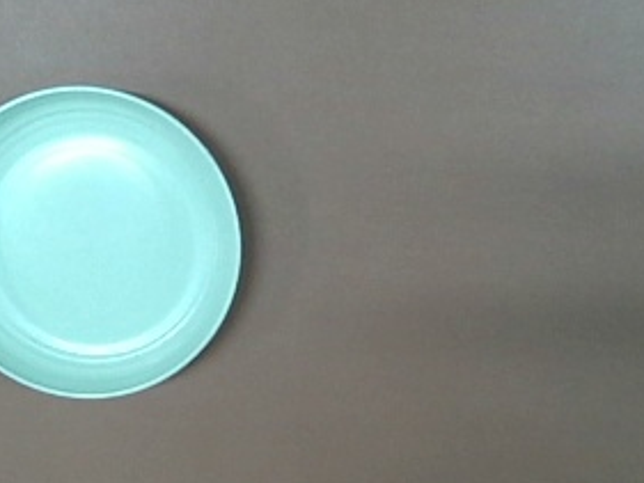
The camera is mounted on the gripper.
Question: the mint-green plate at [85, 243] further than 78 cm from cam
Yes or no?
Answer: No.

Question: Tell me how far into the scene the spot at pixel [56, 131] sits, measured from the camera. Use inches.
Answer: Around 21.8 in.

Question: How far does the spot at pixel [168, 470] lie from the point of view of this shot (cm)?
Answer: Around 60.2 cm.

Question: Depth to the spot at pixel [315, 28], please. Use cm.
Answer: Around 55.4 cm.

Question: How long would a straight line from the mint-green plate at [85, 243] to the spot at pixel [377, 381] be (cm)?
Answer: Around 21.2 cm.

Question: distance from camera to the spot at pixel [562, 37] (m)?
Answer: Around 0.562 m.

